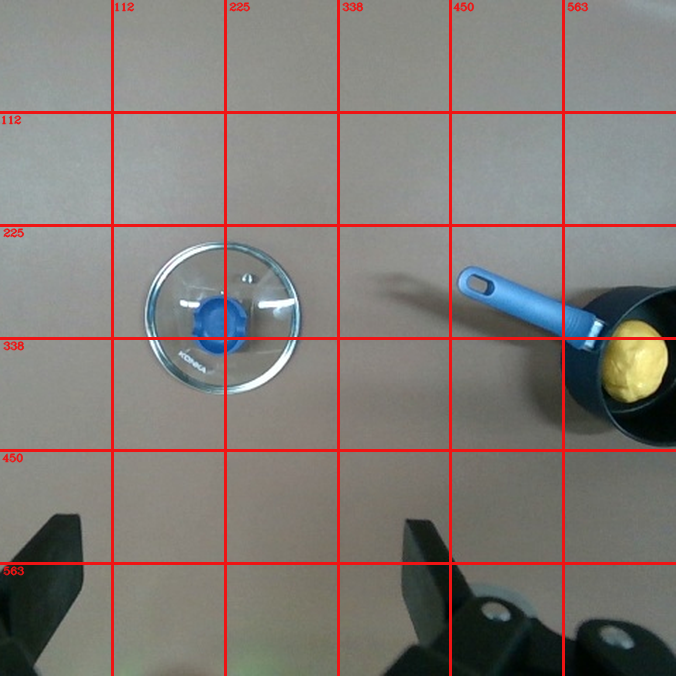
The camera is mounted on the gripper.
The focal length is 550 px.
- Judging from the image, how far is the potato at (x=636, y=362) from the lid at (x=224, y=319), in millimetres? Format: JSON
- {"result_mm": 441}
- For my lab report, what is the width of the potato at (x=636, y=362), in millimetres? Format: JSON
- {"result_mm": 70}
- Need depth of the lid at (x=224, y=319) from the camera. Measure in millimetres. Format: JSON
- {"result_mm": 563}
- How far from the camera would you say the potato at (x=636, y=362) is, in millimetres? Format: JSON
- {"result_mm": 577}
